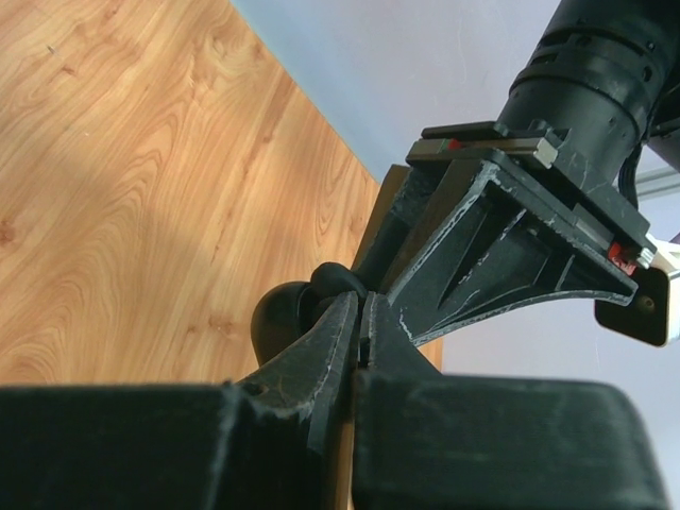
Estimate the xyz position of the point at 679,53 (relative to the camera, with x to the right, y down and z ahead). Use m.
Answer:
(0.148, -0.088, 0.186)

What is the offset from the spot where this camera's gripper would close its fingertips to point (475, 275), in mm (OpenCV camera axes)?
(46, -9, 19)

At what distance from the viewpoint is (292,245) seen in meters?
0.496

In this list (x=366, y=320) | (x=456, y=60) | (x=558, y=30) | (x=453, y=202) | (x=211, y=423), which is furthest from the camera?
(x=456, y=60)

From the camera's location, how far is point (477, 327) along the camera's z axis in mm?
736

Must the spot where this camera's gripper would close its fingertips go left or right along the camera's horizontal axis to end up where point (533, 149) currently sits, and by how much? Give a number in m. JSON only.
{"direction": "right", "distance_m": 0.057}

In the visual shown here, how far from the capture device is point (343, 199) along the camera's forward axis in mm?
601

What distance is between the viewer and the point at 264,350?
0.167 metres

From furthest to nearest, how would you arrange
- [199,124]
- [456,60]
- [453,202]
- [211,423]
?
[456,60] > [199,124] > [453,202] > [211,423]

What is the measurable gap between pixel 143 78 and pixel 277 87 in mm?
181

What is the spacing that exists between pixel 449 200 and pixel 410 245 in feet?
0.069

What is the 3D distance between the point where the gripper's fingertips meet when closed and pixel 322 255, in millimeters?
388

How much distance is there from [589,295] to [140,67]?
37.9cm

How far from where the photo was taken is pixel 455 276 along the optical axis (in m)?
0.168

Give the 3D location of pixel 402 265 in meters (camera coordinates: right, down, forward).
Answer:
(0.022, 0.004, 0.160)

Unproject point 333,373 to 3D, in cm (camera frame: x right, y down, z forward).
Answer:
(-0.1, 2.2, 8.5)

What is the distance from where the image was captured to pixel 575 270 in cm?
18.2

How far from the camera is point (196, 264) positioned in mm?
390

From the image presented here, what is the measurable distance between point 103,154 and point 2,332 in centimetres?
13.9

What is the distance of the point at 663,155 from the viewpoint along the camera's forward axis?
0.712 ft

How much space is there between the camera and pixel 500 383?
0.111 ft

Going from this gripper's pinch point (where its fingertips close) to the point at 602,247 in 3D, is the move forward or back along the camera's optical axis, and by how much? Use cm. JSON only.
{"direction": "forward", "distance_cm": 3.0}

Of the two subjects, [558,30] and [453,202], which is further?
[558,30]

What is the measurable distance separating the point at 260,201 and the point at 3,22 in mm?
234

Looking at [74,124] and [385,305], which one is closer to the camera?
[385,305]

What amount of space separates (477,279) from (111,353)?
0.260m

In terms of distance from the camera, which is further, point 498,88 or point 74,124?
point 498,88
